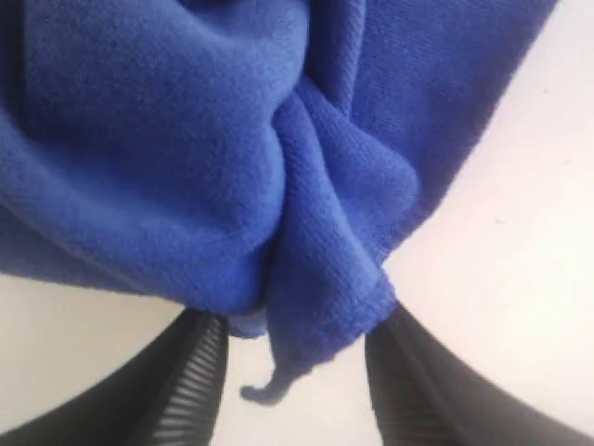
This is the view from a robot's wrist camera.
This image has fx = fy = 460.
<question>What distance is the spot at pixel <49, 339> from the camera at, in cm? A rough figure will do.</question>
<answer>17 cm</answer>
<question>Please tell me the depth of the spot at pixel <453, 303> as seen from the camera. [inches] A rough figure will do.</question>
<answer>7 in</answer>
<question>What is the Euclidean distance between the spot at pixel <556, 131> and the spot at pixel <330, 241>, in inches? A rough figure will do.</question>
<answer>4 in</answer>
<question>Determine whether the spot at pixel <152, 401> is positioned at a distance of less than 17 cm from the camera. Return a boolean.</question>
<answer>true</answer>
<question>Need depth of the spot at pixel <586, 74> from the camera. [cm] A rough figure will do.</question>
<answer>14 cm</answer>
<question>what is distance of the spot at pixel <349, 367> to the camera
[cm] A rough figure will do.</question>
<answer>18 cm</answer>
